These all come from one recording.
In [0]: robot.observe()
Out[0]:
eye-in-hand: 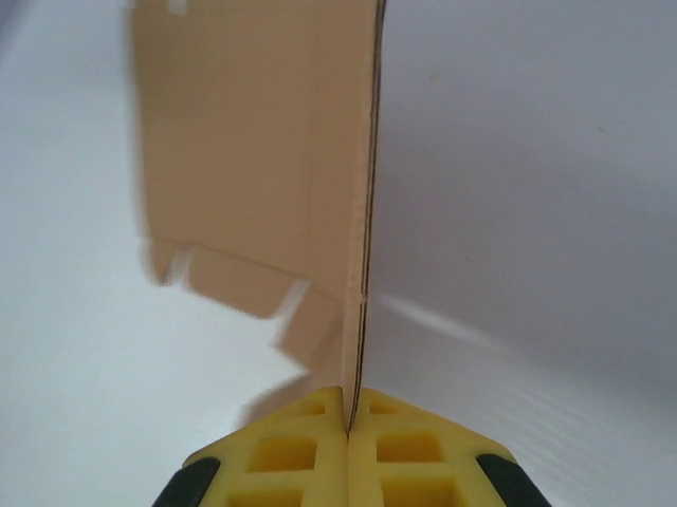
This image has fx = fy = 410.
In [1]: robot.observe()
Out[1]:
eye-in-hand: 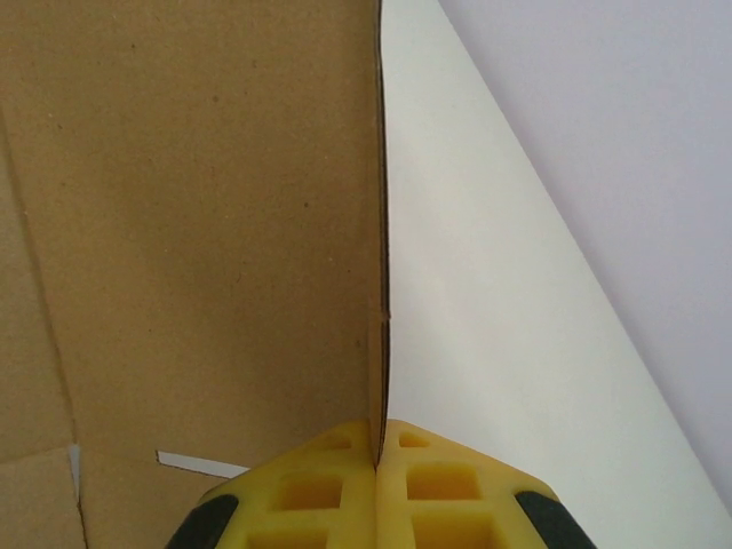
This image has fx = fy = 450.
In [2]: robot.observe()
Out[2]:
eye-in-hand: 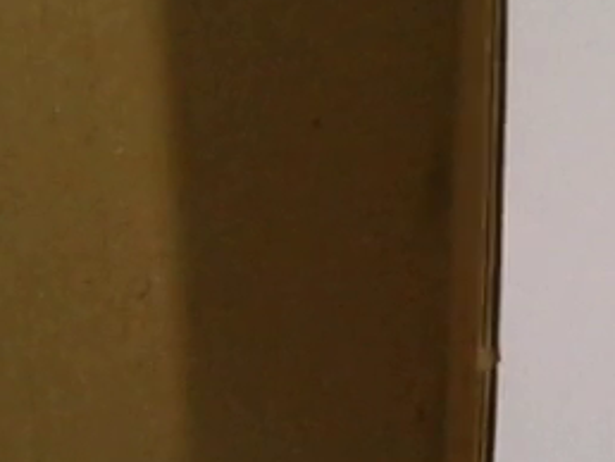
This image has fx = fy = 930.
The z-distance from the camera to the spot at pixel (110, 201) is 5 inches.
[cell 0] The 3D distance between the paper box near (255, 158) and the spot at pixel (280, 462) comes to 9 inches.
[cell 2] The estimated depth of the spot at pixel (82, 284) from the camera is 5 inches.
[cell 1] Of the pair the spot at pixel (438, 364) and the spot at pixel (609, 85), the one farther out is the spot at pixel (609, 85).
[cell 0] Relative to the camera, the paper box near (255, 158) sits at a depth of 11 inches.
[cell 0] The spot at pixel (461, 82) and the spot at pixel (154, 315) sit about 10 inches from each other.
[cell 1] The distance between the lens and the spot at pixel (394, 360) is 10 inches.
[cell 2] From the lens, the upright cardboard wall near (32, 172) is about 5 inches away.
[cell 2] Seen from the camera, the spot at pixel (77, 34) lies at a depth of 5 inches.
